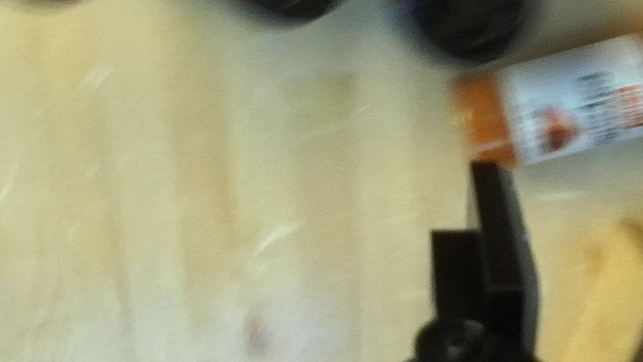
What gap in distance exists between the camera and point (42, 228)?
0.40 m

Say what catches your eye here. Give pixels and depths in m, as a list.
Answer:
- orange spice jar [588, 99]: 0.313 m

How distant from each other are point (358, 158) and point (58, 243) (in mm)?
150

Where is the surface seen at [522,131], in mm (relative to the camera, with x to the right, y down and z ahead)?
(80, -20, 320)

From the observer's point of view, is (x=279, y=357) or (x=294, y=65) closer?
(x=294, y=65)

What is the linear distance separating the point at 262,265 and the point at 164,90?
9.5 centimetres

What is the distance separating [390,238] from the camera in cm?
38.9

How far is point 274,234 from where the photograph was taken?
1.292 ft

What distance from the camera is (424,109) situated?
1.202ft

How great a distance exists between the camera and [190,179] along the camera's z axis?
38.9 centimetres

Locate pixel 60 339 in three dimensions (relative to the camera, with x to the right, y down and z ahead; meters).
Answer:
(-0.129, 0.079, 0.424)

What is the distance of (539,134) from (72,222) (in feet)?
0.73

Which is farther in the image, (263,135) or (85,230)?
(85,230)

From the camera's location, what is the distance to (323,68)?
36.5 centimetres

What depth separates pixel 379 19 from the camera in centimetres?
35.5

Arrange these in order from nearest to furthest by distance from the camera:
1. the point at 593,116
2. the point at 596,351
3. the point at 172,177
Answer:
the point at 593,116, the point at 596,351, the point at 172,177

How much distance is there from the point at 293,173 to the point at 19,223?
133 mm

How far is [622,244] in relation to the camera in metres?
0.36
